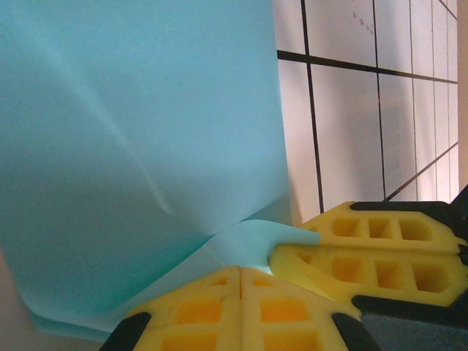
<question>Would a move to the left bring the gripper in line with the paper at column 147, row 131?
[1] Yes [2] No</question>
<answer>1</answer>
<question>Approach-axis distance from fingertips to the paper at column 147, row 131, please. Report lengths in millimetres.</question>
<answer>10 millimetres</answer>
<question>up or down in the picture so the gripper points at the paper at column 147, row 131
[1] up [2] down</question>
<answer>1</answer>
